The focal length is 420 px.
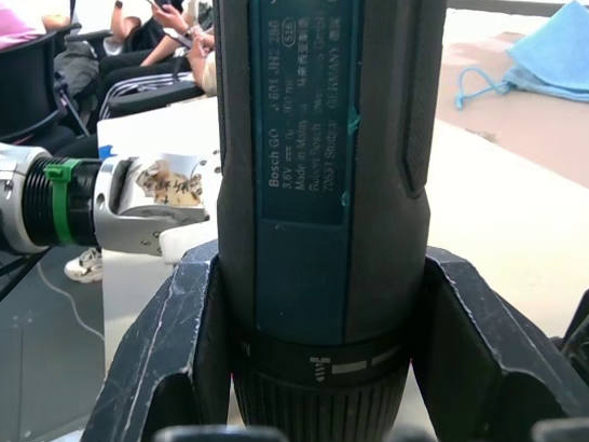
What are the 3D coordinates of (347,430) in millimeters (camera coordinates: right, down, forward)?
(10, 40, 81)

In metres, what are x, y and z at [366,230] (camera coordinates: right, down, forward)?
(0.011, 0.001, 0.063)

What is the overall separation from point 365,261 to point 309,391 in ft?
0.089

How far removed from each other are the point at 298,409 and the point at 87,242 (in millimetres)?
230

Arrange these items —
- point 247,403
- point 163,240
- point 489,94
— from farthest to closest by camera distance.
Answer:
point 489,94
point 163,240
point 247,403

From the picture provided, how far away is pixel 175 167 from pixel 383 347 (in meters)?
0.206

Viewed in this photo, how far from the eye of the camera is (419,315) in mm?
79

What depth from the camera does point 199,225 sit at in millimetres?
244

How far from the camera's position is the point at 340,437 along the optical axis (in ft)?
0.266

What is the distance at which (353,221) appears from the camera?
6.2 cm

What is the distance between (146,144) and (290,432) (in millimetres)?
516

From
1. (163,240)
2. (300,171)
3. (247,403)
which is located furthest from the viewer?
(163,240)

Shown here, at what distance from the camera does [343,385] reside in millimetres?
74

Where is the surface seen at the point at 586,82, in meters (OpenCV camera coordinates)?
(0.339, -0.161, 0.479)

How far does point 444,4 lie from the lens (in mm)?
59

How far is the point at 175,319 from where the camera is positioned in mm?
63

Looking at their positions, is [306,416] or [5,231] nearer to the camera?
[306,416]

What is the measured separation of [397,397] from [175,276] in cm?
5.0

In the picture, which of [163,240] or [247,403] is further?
[163,240]

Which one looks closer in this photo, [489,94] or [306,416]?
[306,416]

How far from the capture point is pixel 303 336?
7.0 centimetres

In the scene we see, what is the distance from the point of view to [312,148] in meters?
0.060
